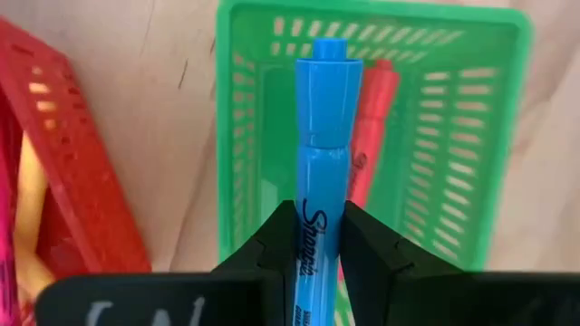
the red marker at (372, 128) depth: 5.8 inches
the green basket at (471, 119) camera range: 5.0 inches
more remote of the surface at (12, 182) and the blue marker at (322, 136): the surface at (12, 182)
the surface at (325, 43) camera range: 3.0 inches
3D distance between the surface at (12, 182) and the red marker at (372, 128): 6.9 inches
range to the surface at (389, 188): 6.9 inches
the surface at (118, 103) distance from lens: 6.0 inches
